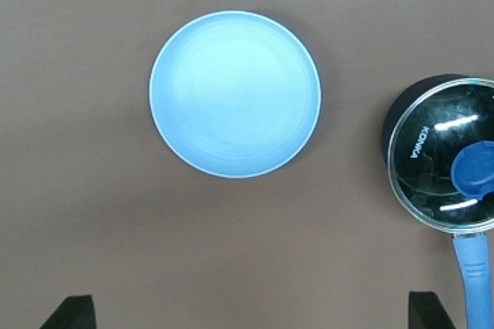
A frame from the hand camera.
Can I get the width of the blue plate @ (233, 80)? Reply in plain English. Measured across, the blue plate @ (233, 80) comes to 20.0 cm.
